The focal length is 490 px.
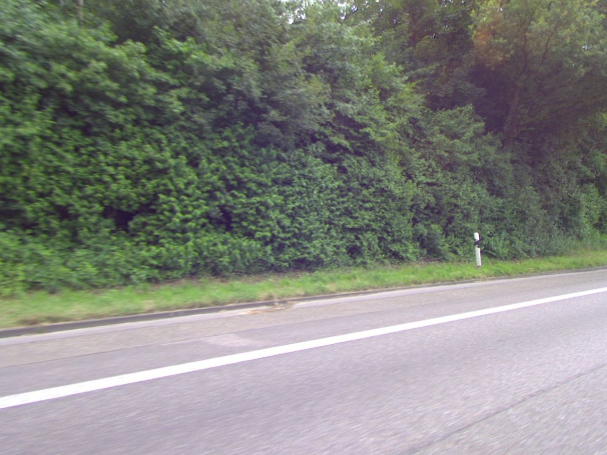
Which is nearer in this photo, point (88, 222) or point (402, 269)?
point (88, 222)

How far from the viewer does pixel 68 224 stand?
10.3 metres

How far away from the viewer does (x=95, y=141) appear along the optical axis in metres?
10.4

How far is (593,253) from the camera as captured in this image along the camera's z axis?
2386cm

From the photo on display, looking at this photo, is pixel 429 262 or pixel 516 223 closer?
pixel 429 262

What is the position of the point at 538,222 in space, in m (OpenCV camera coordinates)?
(10.87, -0.20, 22.42)

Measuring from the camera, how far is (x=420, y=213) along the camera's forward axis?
17.5 metres

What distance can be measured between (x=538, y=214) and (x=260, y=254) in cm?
1548

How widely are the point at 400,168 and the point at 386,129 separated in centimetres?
186

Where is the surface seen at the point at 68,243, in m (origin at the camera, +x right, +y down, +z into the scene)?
(-4.78, 0.31, 10.24)

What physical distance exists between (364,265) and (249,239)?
3565mm

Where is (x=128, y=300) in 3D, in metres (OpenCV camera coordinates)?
(-2.96, 1.19, 8.50)

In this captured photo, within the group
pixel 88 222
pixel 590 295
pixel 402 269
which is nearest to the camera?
pixel 88 222

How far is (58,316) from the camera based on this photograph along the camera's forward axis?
740 cm

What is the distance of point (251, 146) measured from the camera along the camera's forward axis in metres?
12.4

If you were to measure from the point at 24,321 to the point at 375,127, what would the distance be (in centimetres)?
1096

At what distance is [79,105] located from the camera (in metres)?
10.5

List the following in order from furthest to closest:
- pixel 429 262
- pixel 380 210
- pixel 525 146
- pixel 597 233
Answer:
pixel 597 233 → pixel 525 146 → pixel 429 262 → pixel 380 210

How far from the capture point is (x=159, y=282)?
10.6 meters

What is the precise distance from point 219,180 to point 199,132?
1.20 m

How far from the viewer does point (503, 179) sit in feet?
69.8

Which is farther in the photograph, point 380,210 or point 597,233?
point 597,233

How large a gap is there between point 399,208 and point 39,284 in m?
11.7
